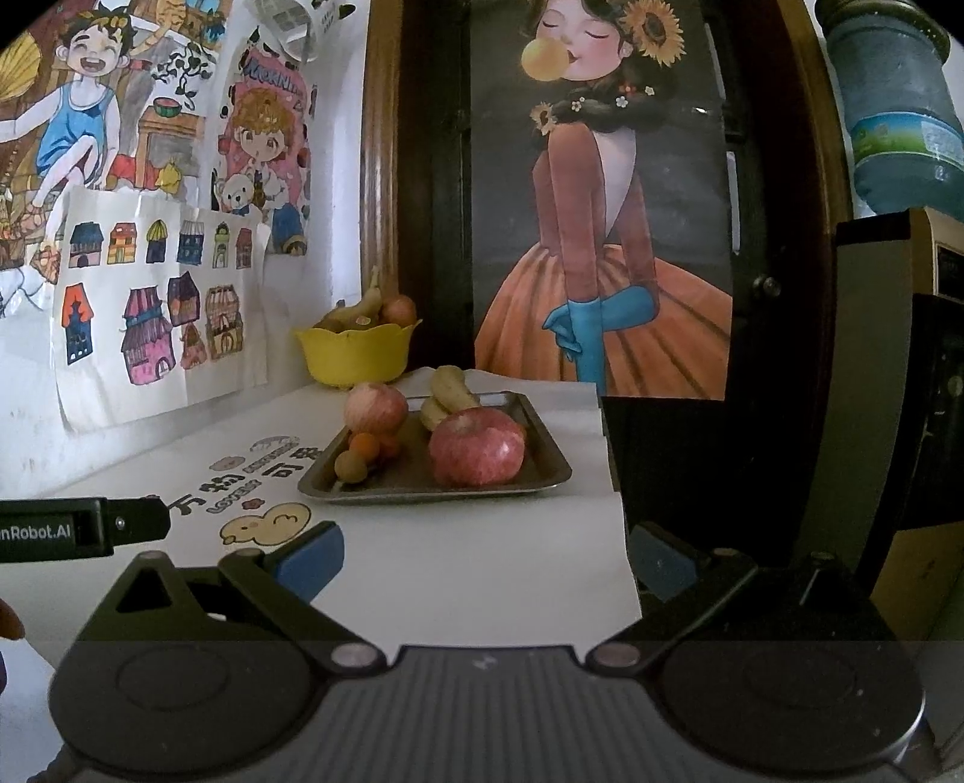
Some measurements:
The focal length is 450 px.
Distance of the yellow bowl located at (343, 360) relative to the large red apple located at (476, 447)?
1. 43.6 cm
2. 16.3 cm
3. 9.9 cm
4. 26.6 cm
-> 1.
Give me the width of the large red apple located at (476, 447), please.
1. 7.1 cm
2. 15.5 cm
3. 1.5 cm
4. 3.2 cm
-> 1.
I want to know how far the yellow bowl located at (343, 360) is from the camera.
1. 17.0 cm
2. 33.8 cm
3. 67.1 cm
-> 3.
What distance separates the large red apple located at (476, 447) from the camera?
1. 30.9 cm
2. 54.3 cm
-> 1.
